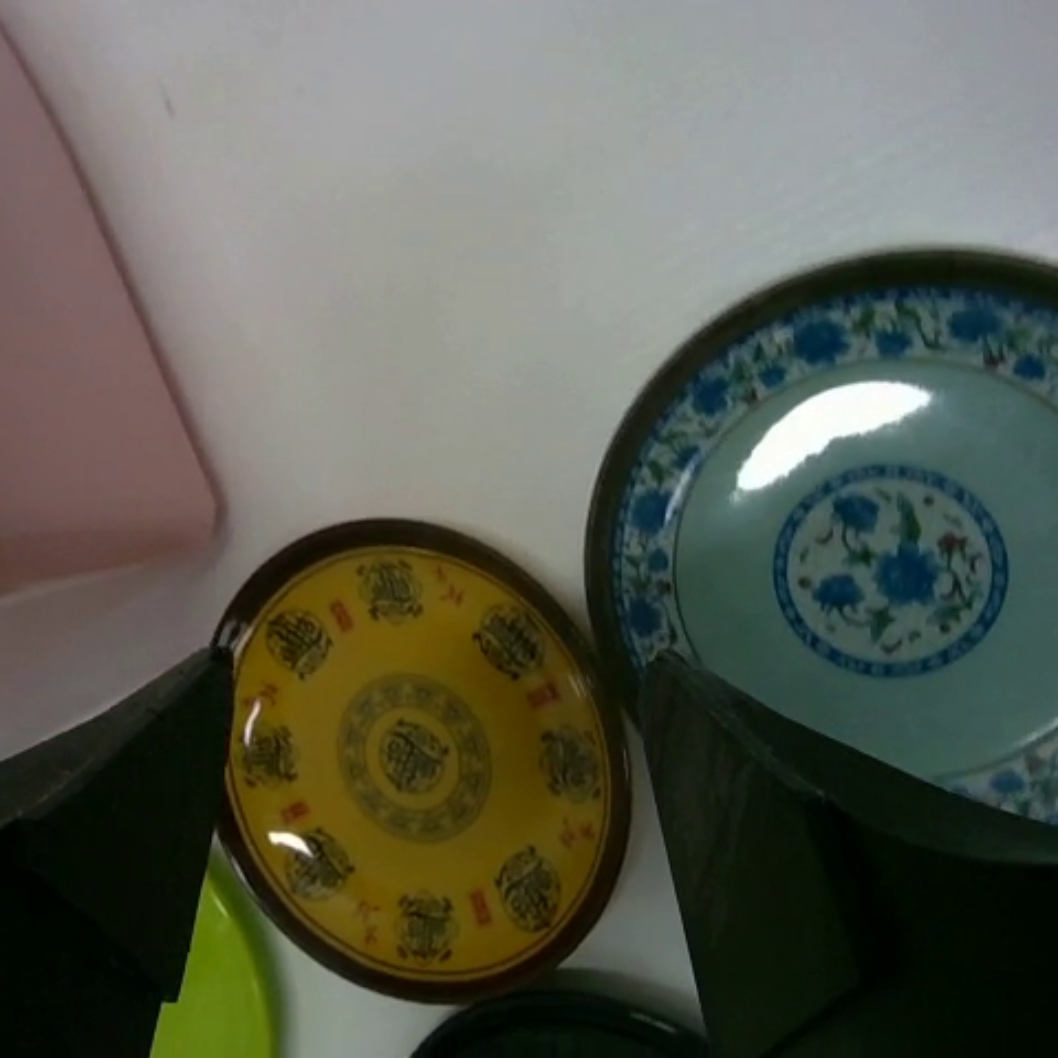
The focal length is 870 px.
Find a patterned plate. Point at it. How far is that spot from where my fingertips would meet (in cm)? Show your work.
Where the fingertips would meet: pixel (436, 666), depth ≈ 14.9 cm
Patterned plate: pixel (424, 825), depth ≈ 27.9 cm
Ahead = object depth - fingertip depth = 27.9 - 14.9 = 13.0 cm
Right of the fingertips ≈ -0.6 cm
Down from the fingertips ≈ 7.0 cm
Distance = √(ahead² + right² + down²) = √(13.0² + (-0.6)² + 7.0²) = 14.8 cm
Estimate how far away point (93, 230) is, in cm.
31.0
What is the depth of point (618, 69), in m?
0.243
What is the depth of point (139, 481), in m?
0.268
